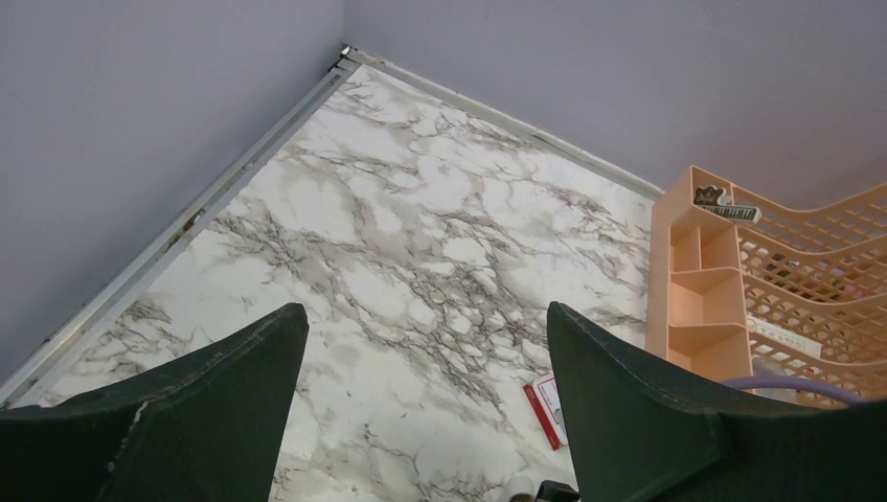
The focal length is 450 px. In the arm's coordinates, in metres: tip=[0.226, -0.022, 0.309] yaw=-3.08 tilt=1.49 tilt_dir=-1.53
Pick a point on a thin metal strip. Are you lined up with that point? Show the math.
Thin metal strip: at (31, 381)
Where the gripper would land, going straight down: (349, 474)
Error right in the picture ~ -0.270 m
Error up in the picture ~ 0.062 m
Picture right, in the arm's axes = (cos(yaw), sin(yaw)) = (cos(-3.08), sin(-3.08)) = (-0.998, -0.062)
Picture up, in the arm's axes = (-sin(yaw), cos(yaw)) = (0.062, -0.998)
Move = error right * picture right + error up * picture up = -0.270 * (-0.998, -0.062) + 0.062 * (0.062, -0.998) = (0.273, -0.045) m
Target = tip + move = (0.226, -0.022) + (0.273, -0.045) = (0.499, -0.067) m
Distance to move = sqrt(0.273**2 + (-0.045)**2) = 0.277 m
Lined up (within 0.02 m)? 0.277 >= 0.02, so no
